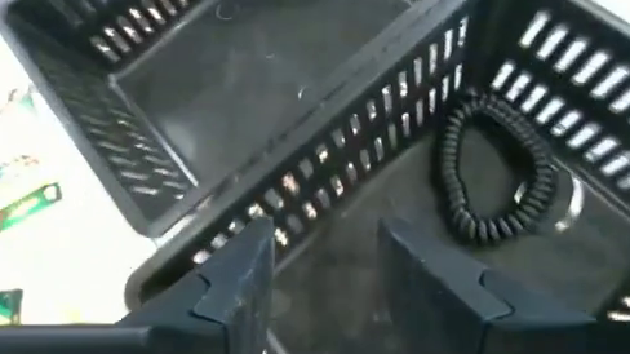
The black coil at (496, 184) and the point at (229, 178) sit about nineteen centimetres from each other.
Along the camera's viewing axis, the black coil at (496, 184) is twenty-nine centimetres out.
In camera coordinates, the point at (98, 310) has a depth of thirty centimetres.
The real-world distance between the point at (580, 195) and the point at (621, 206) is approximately three centimetres.
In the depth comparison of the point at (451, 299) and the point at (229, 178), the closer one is the point at (451, 299).
